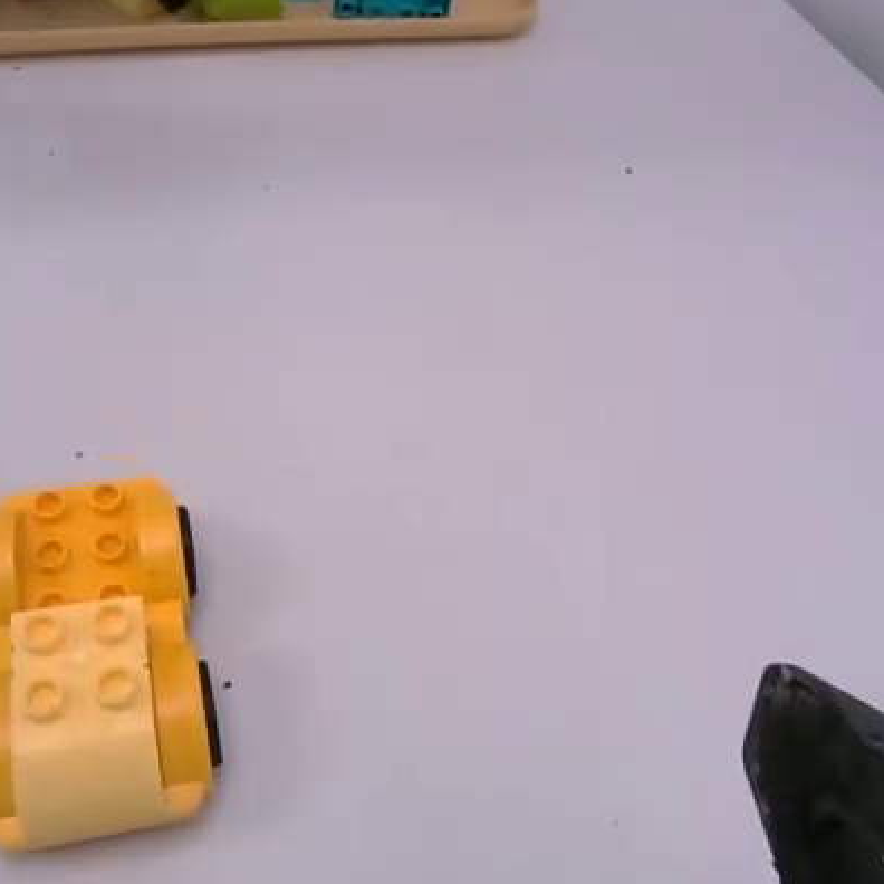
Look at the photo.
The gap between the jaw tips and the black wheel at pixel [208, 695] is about 130 mm.
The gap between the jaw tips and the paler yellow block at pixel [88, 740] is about 120 mm.
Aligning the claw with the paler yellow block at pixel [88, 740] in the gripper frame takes 52 mm left and 81 mm down.
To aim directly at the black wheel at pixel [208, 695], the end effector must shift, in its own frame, down.
